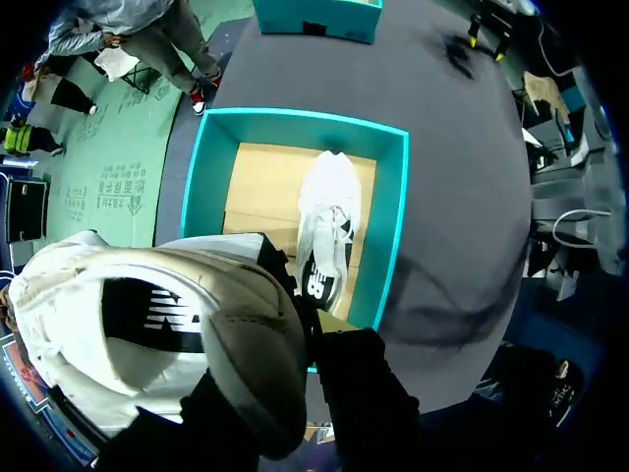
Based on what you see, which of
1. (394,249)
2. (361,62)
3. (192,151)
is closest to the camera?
(394,249)

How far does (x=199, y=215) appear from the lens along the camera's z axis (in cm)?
29.6

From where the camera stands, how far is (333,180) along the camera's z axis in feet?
1.018

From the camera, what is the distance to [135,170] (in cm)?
118.2

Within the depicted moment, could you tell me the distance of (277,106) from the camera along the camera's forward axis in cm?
37.6

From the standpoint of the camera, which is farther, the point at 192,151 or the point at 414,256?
the point at 192,151

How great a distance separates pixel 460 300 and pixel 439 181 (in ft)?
0.979

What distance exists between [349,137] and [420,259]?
287 millimetres

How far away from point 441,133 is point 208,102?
146.1 cm

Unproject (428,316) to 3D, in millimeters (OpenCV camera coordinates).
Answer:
(289, 191, 404)

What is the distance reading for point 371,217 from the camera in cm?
36.4

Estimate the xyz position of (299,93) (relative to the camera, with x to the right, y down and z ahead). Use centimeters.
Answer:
(-1.7, -30.4, 37.4)

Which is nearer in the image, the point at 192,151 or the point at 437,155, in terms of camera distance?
the point at 437,155

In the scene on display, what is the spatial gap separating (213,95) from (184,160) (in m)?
0.517

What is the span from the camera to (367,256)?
35.7cm

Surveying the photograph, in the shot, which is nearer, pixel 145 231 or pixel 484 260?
pixel 484 260

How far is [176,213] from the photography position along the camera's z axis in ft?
4.003

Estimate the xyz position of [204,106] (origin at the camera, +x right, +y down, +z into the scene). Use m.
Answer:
(-0.720, -0.907, 1.134)

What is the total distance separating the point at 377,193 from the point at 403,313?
26.9 cm

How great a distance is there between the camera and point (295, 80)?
0.371 metres

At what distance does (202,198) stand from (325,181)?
195 mm

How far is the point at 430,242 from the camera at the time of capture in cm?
39.2

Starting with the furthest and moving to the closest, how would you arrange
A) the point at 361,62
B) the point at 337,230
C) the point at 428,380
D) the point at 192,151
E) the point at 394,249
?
1. the point at 192,151
2. the point at 428,380
3. the point at 361,62
4. the point at 337,230
5. the point at 394,249
